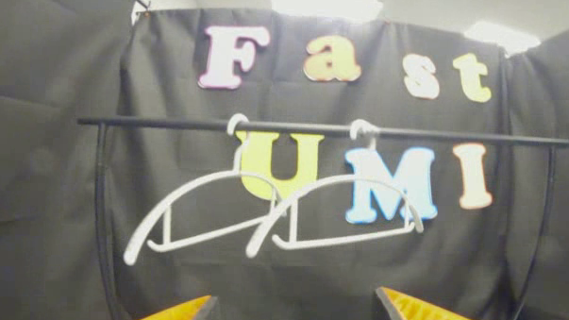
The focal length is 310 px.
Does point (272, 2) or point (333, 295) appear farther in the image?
point (272, 2)

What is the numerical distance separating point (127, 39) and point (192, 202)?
90.2 centimetres

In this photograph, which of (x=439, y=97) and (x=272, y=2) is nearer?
(x=439, y=97)

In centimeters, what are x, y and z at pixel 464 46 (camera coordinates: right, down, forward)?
(92.2, -64.0, 123.6)

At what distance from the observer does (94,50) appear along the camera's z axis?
949mm

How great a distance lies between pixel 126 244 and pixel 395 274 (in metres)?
1.101

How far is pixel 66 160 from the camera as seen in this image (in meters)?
0.817

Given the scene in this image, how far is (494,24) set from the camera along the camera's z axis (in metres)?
2.472

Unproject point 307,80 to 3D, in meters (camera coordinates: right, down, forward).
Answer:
(0.095, -0.377, 1.222)

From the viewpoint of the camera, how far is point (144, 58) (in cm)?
116.0

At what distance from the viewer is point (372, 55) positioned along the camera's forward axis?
121.3 centimetres

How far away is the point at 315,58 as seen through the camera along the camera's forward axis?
121.8 centimetres

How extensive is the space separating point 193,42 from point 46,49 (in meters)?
0.658

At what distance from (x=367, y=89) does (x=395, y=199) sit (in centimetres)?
53.8

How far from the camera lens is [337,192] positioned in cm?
119.2

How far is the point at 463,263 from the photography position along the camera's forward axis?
1122 mm

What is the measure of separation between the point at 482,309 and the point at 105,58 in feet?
7.031

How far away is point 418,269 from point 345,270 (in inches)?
12.60

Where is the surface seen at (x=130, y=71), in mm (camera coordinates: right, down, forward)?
(-668, -426, 1132)

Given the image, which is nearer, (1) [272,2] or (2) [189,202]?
(2) [189,202]

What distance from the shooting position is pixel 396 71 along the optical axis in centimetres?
119.9
